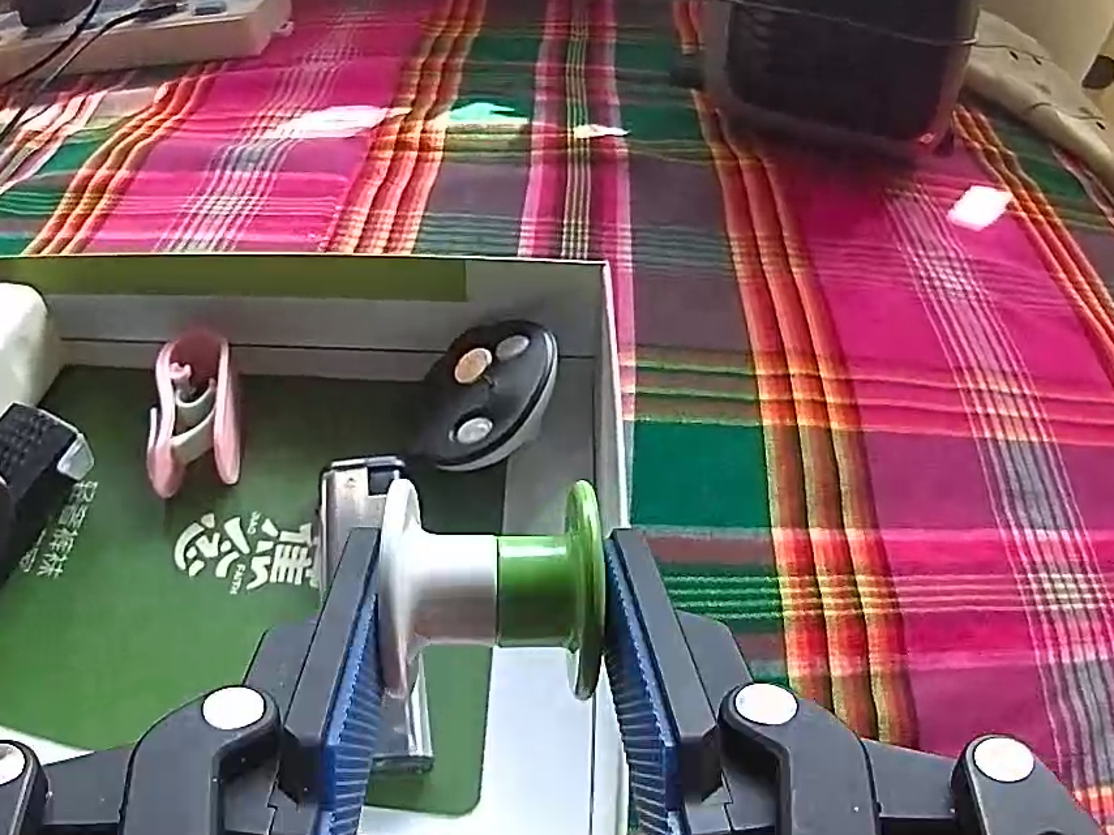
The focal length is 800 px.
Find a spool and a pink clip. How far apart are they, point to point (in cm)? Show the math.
Spool: pixel (518, 592), depth ≈ 10.5 cm
Pink clip: pixel (192, 410), depth ≈ 20.4 cm
Gap in the image plane ≈ 8.4 cm
Depth gap = 20.4 - 10.5 = 9.9 cm
Total distance = √(gap in the image plane² + depth gap²) = √(8.4² + 9.9²) = 13.0 cm
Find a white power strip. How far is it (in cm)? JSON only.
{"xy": [228, 21], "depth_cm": 39.6}
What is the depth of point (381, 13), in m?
0.453
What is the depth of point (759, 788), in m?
0.070
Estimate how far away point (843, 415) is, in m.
0.218
